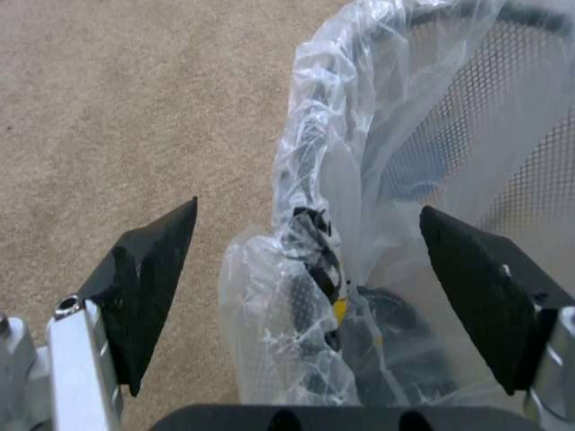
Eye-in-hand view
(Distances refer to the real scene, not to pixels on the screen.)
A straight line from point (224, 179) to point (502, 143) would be 31.9 cm long.
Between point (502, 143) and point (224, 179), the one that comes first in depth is point (502, 143).
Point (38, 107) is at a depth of 42.4 cm.
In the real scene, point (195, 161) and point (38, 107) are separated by 24.7 cm, point to point.
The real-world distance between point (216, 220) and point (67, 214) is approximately 18.7 cm.
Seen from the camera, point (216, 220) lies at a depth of 38.3 cm.
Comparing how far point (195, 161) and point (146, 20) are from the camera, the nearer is point (195, 161).
